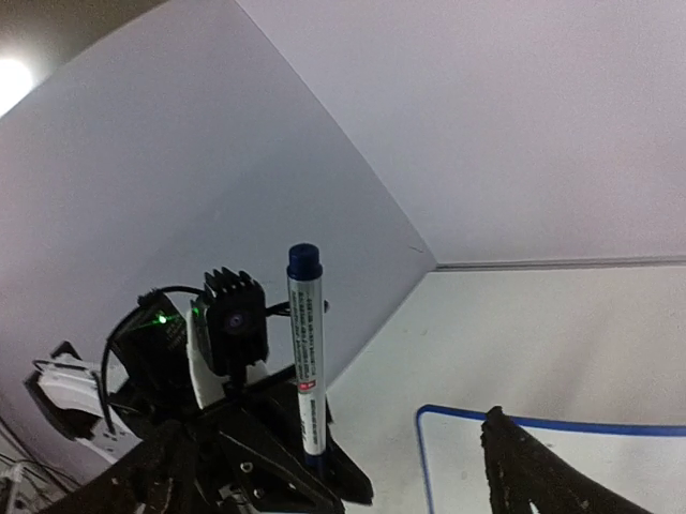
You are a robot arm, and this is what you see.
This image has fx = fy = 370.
### What's the range from the camera to the spot at (606, 184) (mm)?
465 millimeters

### Which of these is closer to the viewer: the spot at (315, 408) or the spot at (287, 114)?
the spot at (315, 408)

### Which one is more in the foreground, the spot at (552, 185) or the spot at (218, 481)?
the spot at (218, 481)

